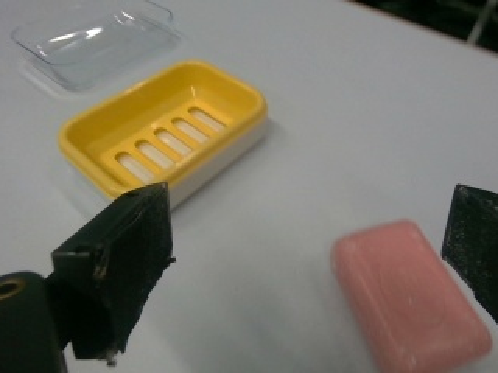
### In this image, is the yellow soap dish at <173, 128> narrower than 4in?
No.

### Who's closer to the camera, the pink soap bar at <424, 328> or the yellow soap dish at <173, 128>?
pink soap bar

